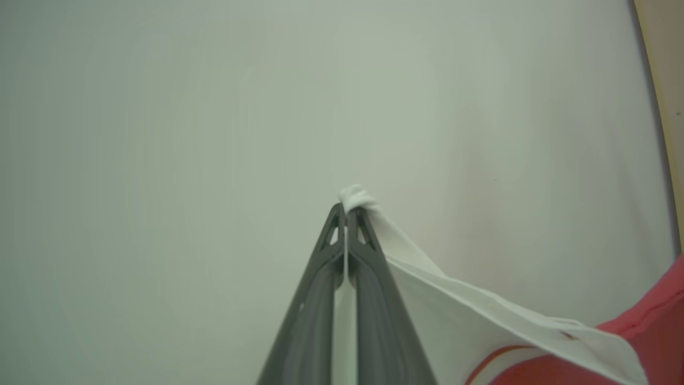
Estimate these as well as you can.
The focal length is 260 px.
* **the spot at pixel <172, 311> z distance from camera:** 33.4 centimetres.
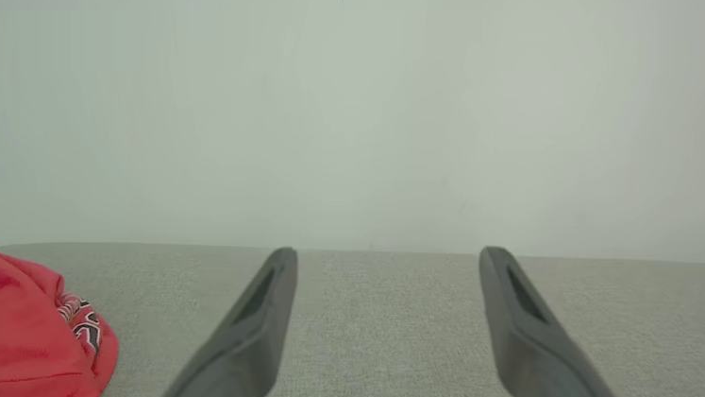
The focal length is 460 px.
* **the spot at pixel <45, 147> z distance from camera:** 54.3 centimetres.
